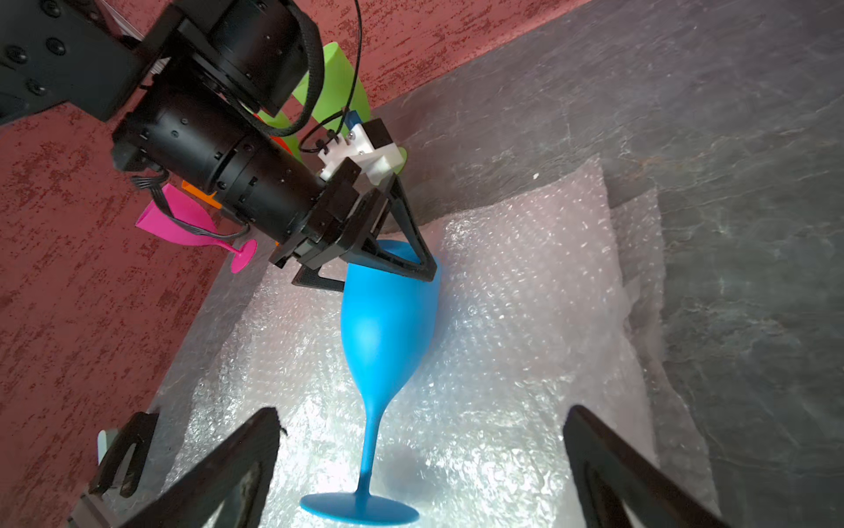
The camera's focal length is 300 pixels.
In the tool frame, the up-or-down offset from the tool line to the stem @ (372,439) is 4.0in down.
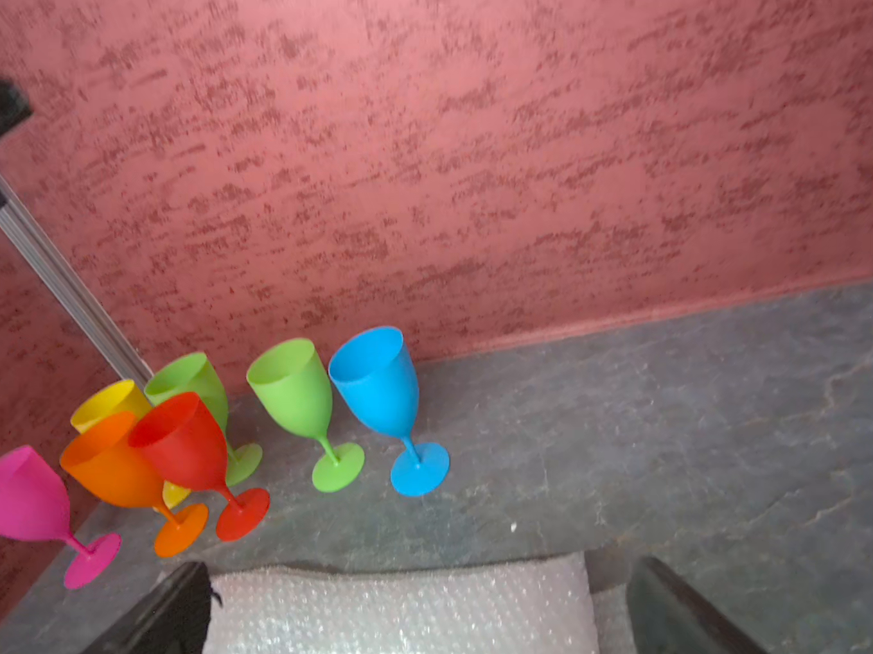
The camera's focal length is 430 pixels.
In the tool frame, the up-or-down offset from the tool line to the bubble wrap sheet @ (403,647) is 10.5in down.
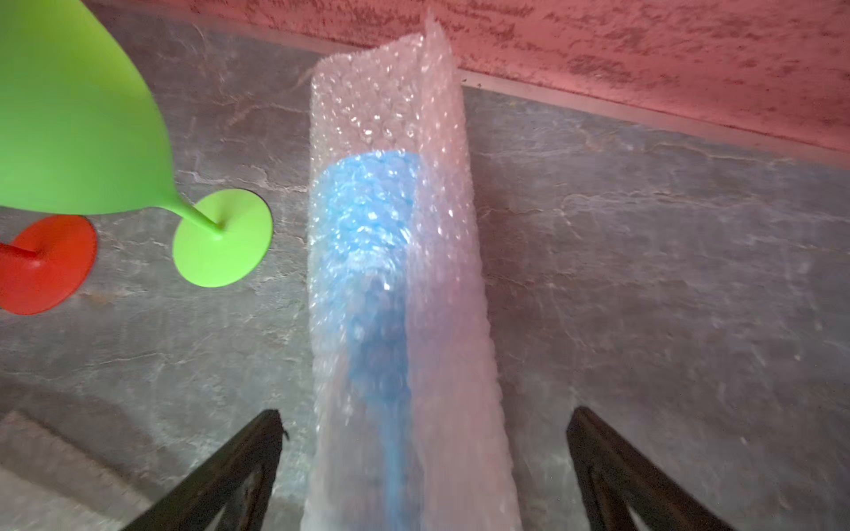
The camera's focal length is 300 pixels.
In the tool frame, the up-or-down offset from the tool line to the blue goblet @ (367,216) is 1.8in up.
